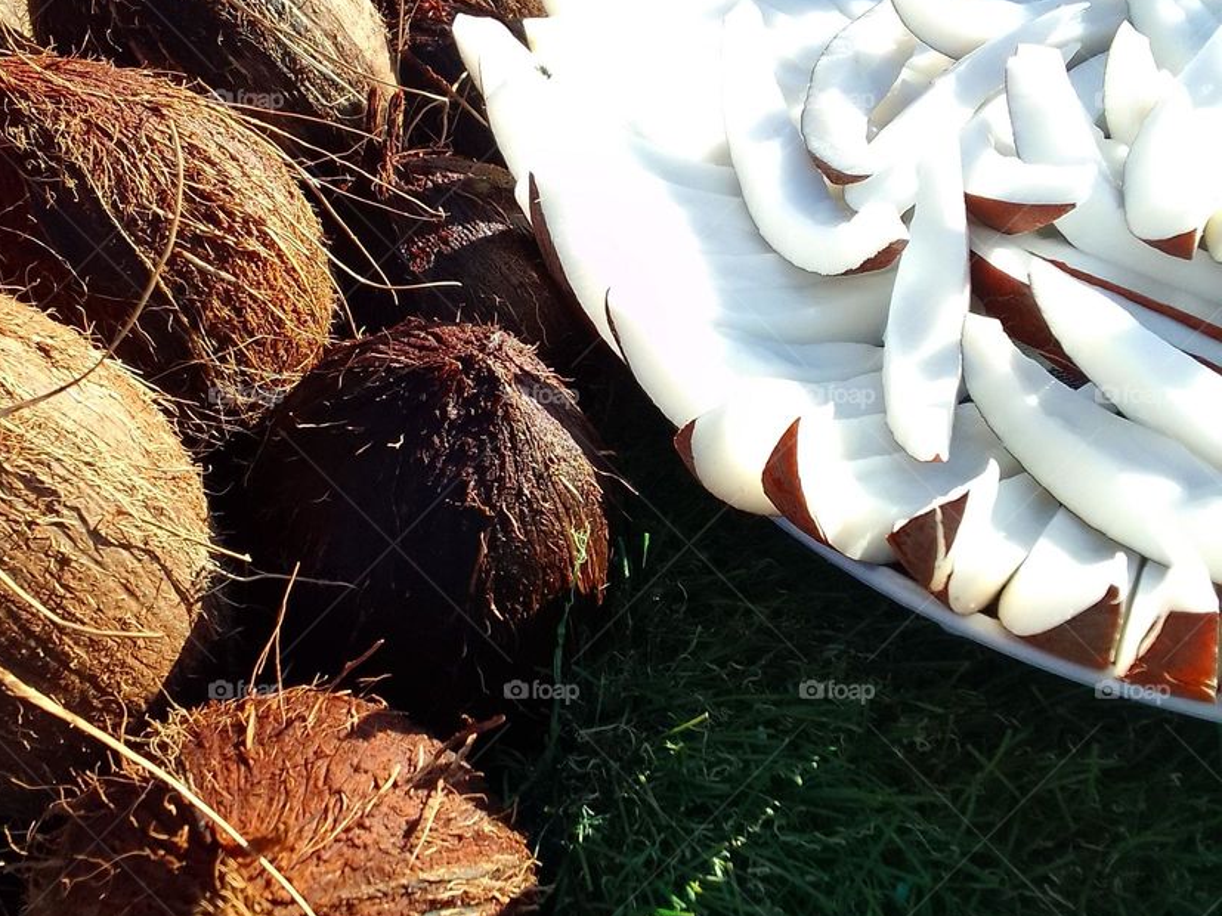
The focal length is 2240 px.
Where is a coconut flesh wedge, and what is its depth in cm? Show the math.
Position in the image: (930, 309)
Endpoints: (915, 457), (947, 132)
Apparent size = √((947 - 915)² + (457 - 132)²) = 327 px
Actual size ≈ 8.4 cm
Depth = focal length × actual size / apparent size = 2240 × 8.4 / 327 = 57.5 cm
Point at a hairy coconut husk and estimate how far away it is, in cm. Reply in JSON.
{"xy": [113, 222], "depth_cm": 57.1}
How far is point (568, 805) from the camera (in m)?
0.560
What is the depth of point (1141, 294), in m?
0.581
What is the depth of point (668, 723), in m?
0.574
